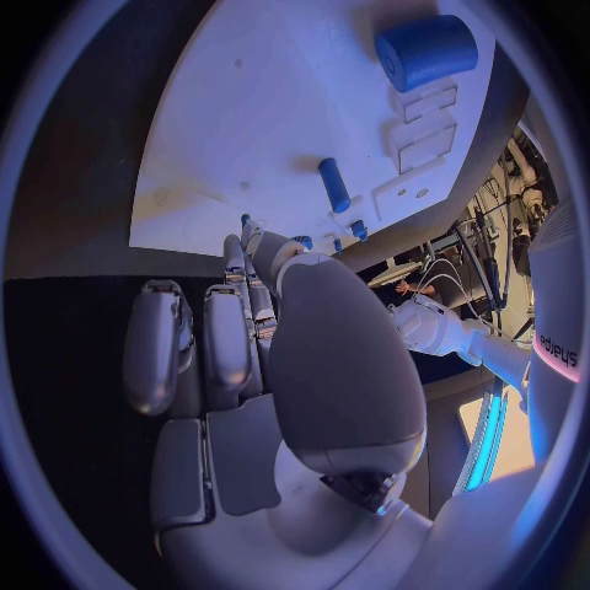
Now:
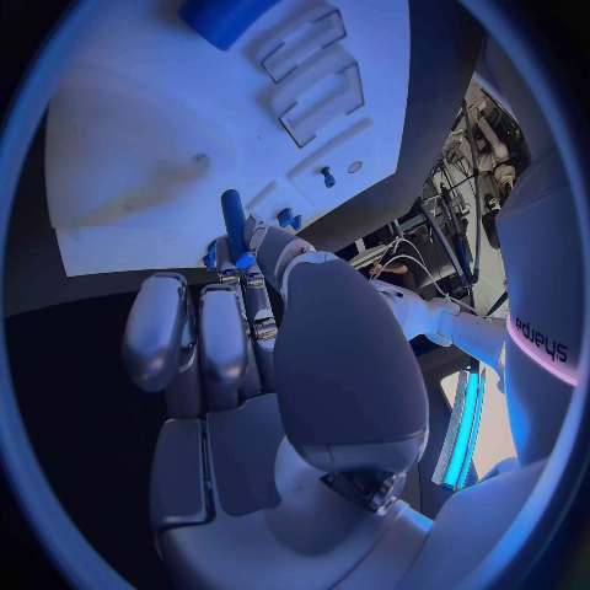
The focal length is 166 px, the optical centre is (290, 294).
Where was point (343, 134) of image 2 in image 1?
[422, 166]
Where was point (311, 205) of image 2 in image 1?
[378, 220]
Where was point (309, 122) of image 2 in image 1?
[413, 157]
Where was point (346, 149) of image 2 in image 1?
[421, 178]
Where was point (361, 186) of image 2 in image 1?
[418, 208]
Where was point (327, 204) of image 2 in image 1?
[388, 220]
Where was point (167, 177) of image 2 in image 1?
[287, 167]
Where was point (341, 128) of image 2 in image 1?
[422, 161]
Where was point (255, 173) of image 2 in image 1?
[352, 185]
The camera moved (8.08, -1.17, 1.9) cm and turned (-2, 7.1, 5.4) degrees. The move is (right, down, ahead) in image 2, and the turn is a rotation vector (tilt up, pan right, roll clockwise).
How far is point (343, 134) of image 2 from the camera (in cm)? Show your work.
Match in image 1: (422, 166)
Lens distortion: too large to triangulate
Depth ≈ 14.5 cm
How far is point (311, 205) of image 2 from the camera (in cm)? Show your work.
Match in image 1: (378, 220)
Lens distortion: too large to triangulate
Depth ≈ 26.6 cm
